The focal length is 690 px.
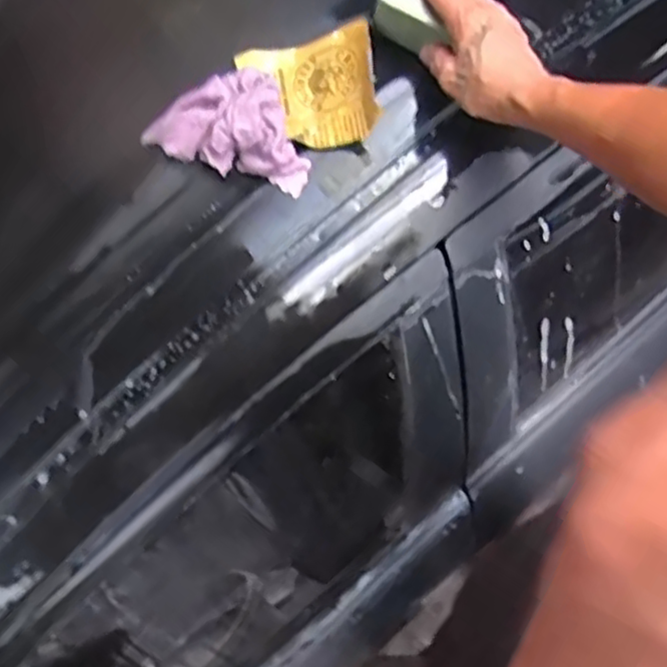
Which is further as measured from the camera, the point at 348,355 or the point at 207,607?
the point at 207,607

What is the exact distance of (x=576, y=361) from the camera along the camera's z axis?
968 millimetres

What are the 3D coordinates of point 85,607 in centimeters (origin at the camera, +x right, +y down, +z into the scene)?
(-22.6, 25.0, 63.3)

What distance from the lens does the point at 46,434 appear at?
60.2 cm

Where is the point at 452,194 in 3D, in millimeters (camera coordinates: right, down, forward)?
(109, -127, 637)

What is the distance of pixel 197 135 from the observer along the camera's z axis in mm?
608

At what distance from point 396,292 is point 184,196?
0.211 metres

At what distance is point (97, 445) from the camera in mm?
603

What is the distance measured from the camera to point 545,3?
673 mm

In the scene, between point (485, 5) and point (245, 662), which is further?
point (245, 662)

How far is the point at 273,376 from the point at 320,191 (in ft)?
0.567

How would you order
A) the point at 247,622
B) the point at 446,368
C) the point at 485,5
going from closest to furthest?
the point at 485,5, the point at 446,368, the point at 247,622

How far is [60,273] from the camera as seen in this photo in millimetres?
628

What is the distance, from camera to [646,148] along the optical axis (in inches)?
17.83

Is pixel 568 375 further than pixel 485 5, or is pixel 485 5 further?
pixel 568 375

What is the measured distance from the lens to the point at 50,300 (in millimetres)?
624

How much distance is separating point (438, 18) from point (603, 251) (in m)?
0.336

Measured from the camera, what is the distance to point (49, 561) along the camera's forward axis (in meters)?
0.588

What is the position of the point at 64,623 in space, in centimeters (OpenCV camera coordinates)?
(-24.4, 26.3, 63.1)

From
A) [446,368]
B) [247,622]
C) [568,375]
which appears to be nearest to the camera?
[446,368]

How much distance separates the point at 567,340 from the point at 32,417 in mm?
621

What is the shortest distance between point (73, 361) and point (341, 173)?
0.291 m

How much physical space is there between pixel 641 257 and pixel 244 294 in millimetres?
589
